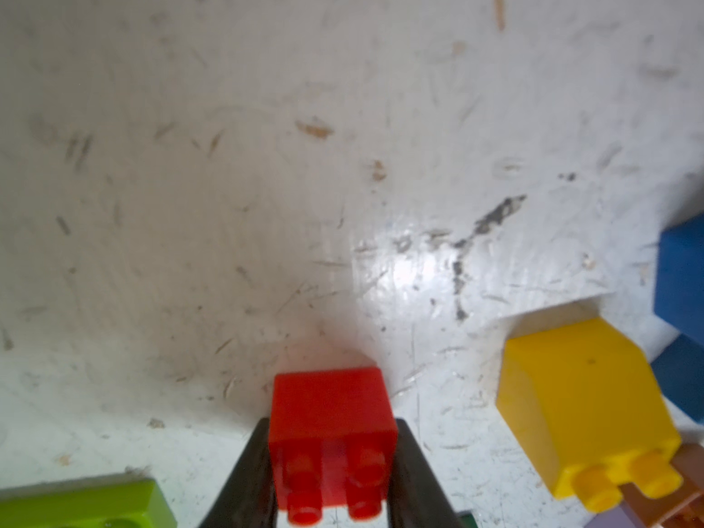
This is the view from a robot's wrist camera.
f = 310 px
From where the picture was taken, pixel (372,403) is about 80 mm away.
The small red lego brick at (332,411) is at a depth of 78 mm.
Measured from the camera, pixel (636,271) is 93 mm away.
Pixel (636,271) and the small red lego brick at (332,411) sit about 94 mm from each other.
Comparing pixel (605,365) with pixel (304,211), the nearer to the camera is pixel (304,211).
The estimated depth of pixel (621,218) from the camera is 82 mm.
